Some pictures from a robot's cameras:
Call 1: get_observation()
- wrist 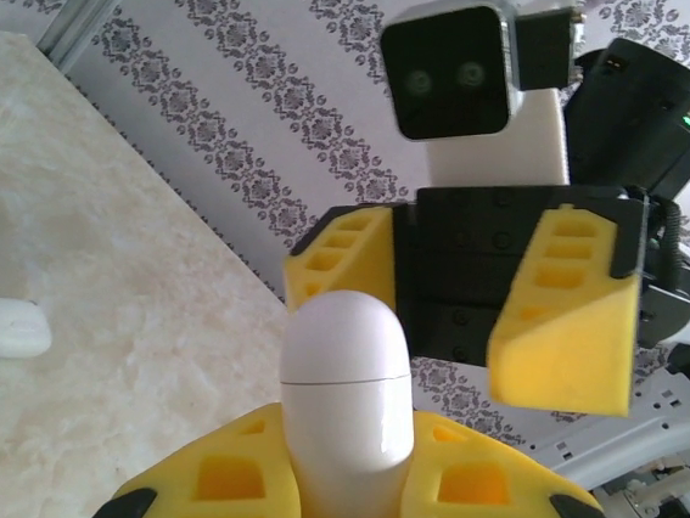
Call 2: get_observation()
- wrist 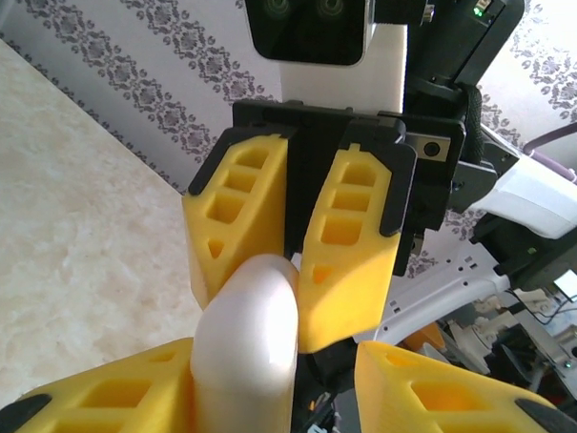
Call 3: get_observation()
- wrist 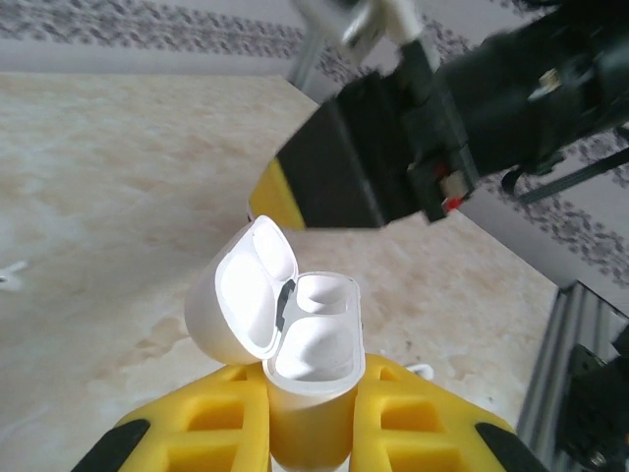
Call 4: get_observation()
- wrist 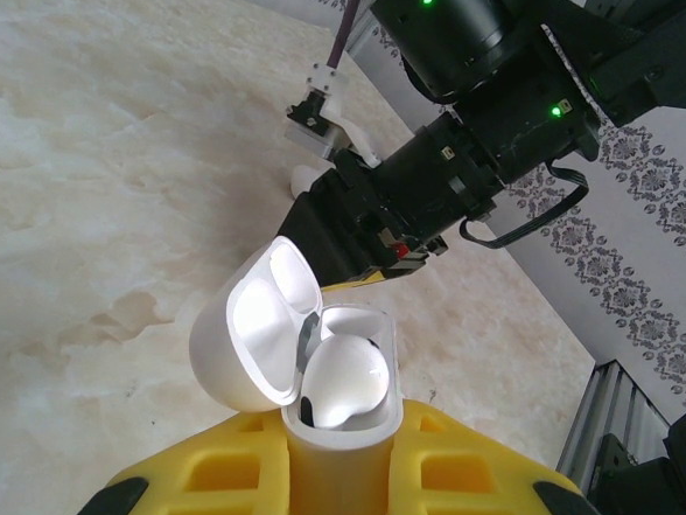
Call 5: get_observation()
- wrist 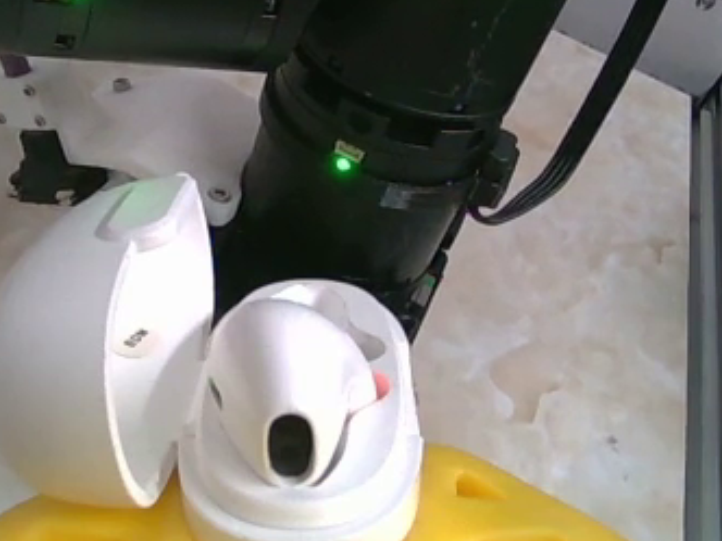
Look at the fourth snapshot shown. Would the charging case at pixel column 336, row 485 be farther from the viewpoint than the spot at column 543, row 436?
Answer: No.
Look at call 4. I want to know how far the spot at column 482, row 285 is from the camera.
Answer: ~0.582 meters.
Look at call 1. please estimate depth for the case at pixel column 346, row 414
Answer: ~0.070 meters.
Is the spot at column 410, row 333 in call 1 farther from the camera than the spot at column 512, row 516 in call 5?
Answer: Yes.
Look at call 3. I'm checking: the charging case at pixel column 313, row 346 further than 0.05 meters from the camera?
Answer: Yes.
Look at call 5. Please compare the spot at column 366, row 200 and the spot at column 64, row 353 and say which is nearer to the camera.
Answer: The spot at column 64, row 353.
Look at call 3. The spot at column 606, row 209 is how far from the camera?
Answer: ~0.647 meters.
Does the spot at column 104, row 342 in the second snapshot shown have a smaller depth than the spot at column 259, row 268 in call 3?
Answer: No.
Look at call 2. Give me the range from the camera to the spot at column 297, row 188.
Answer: ~0.151 meters.
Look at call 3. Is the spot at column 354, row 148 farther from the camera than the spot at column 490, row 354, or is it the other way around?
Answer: The spot at column 490, row 354.
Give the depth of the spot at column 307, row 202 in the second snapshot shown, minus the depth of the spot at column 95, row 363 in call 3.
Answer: -0.117 meters.
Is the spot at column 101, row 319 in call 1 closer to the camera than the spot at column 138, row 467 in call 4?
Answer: No.
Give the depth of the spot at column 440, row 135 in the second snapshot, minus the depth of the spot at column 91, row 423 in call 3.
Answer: -0.099 meters.
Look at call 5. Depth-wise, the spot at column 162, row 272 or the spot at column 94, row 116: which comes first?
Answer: The spot at column 162, row 272.
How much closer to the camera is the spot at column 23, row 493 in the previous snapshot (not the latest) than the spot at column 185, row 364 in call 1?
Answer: 0.278 meters.
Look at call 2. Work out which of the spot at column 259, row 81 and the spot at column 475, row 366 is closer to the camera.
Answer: The spot at column 259, row 81.
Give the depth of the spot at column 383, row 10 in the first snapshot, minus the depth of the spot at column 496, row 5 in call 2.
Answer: 0.471 meters.
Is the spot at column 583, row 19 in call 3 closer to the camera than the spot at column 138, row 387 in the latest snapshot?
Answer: No.
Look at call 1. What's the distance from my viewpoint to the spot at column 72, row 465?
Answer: ~0.315 meters.
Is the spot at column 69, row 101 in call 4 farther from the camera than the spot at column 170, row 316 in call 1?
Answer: No.
